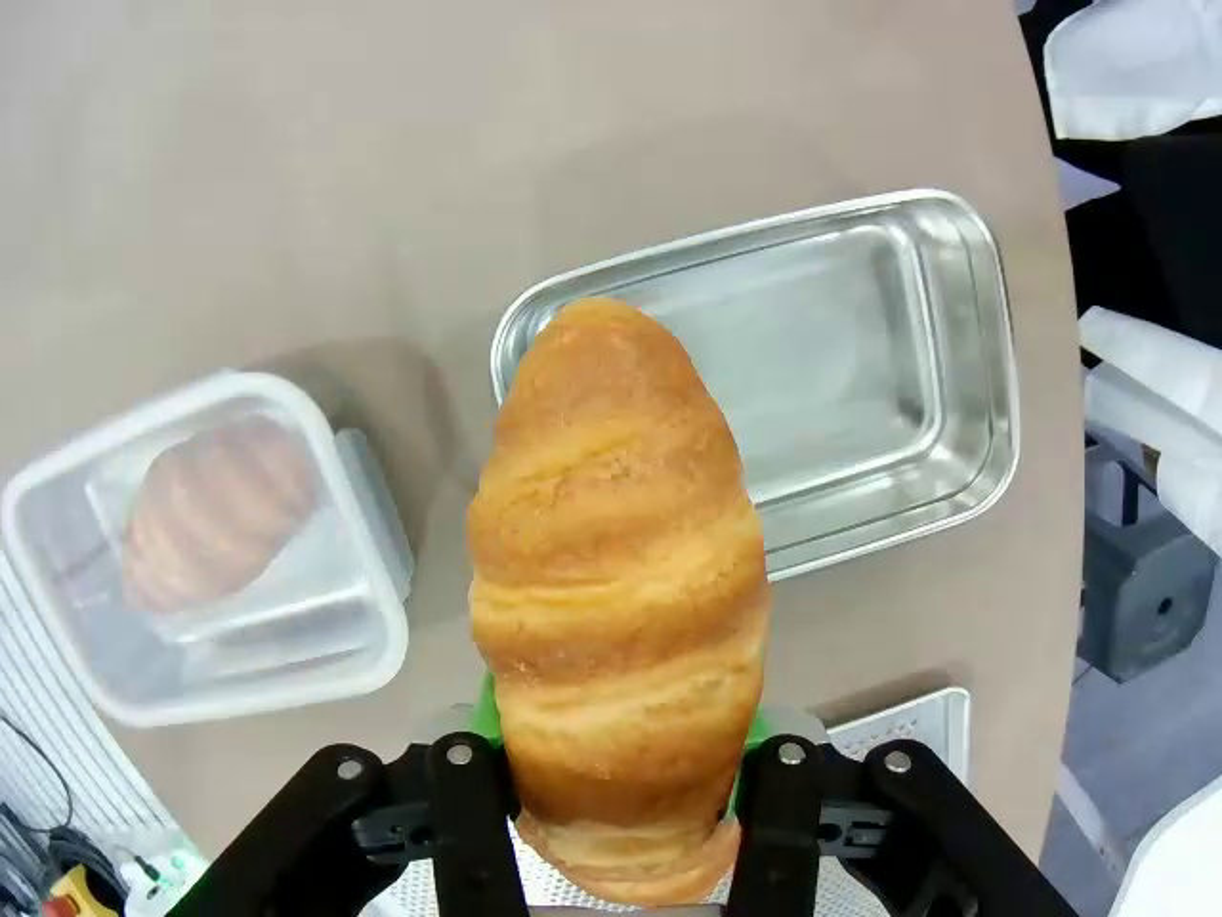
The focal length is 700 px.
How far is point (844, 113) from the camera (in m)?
0.248
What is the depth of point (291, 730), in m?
0.339
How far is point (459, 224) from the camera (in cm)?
25.9
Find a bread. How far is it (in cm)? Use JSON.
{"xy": [617, 614], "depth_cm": 9.6}
